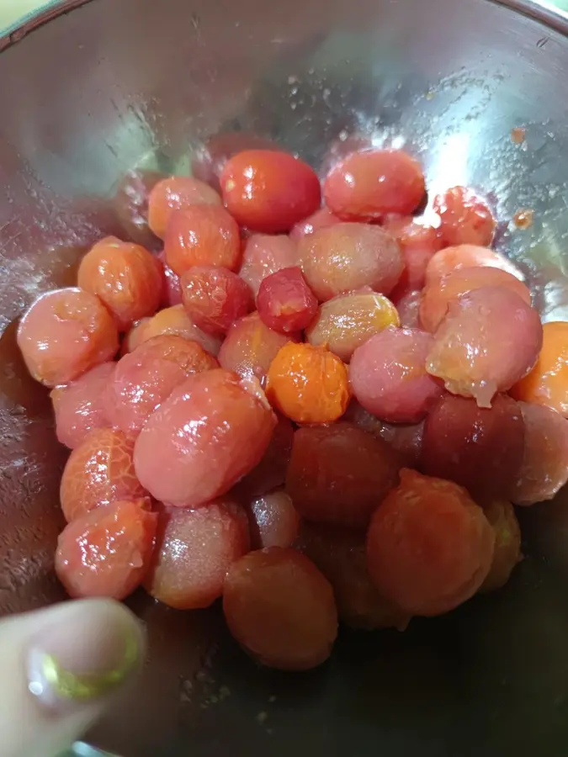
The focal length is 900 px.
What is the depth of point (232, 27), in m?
0.229
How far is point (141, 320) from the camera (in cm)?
22.2
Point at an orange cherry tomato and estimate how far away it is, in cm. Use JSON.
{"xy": [269, 190], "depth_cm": 22.5}
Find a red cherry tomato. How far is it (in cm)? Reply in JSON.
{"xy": [374, 185], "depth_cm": 22.4}
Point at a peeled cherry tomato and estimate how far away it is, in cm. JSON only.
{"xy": [429, 545], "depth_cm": 17.5}
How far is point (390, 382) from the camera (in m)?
0.192
